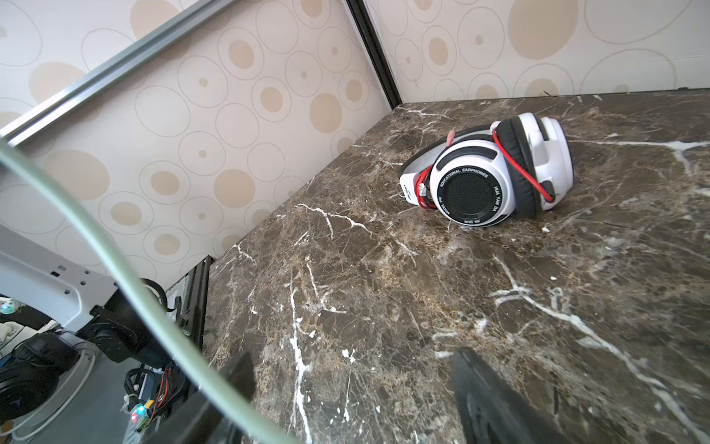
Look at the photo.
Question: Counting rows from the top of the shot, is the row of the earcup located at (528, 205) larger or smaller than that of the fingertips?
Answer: smaller

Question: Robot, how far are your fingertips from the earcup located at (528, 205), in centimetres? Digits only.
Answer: 23.9

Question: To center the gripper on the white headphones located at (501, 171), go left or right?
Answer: right

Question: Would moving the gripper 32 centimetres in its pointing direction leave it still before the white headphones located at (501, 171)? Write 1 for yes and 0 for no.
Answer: 0

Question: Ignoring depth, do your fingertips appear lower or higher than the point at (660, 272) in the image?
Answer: lower

